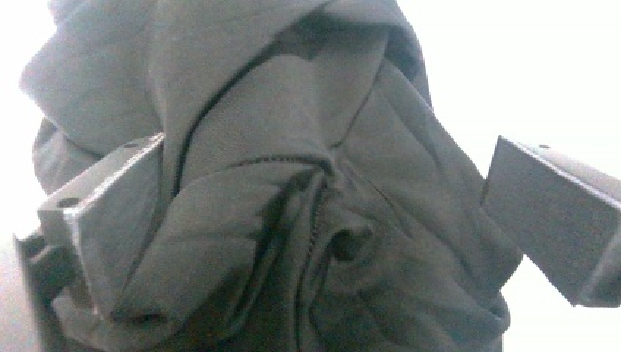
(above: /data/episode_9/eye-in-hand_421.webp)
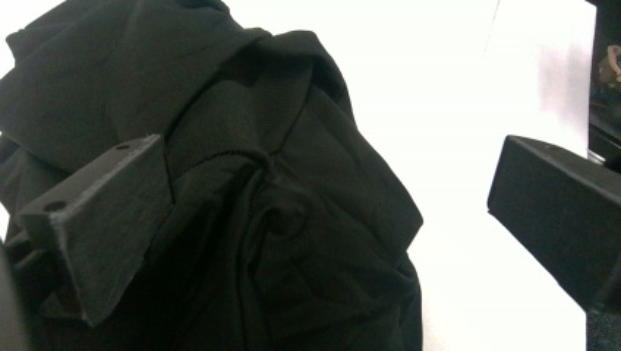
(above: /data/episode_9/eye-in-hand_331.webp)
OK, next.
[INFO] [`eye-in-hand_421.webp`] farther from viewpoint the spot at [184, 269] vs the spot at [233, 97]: The spot at [233, 97]
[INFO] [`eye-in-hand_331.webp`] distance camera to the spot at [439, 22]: 0.270 metres
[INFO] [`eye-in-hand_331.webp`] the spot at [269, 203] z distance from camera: 0.112 metres
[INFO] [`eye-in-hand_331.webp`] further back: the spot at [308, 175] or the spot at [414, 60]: The spot at [414, 60]
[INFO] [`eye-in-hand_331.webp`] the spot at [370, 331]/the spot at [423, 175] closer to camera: The spot at [370, 331]
